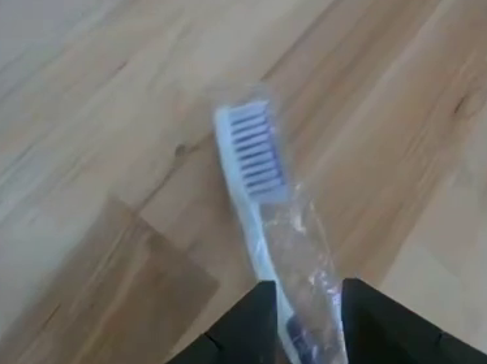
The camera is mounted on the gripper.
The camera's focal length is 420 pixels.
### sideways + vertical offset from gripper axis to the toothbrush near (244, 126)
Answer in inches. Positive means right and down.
(-0.8, -1.4)

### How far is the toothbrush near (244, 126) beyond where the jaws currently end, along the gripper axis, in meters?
0.039

